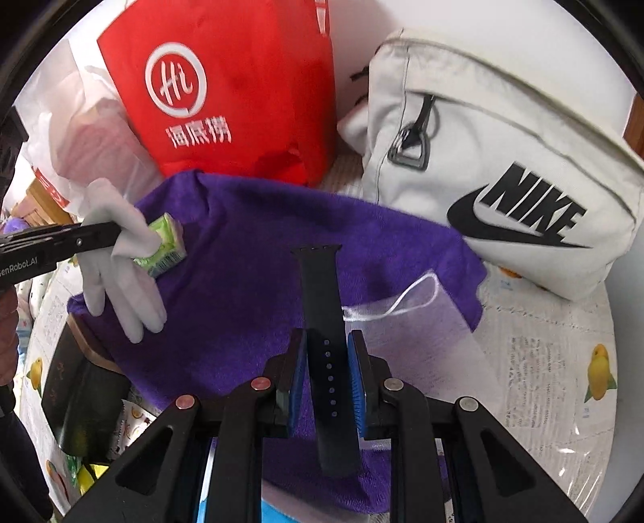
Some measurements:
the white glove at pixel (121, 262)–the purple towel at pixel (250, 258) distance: 11.5 centimeters.
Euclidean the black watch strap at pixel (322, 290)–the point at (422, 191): 11.4 centimeters.
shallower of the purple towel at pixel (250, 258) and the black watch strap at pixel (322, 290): The black watch strap.
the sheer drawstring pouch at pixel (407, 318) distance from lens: 16.2 centimeters.
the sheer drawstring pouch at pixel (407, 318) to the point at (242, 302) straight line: 12.8 centimeters.
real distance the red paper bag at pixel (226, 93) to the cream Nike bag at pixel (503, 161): 22.2 centimeters.
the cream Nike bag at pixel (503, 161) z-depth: 12.9 centimeters.
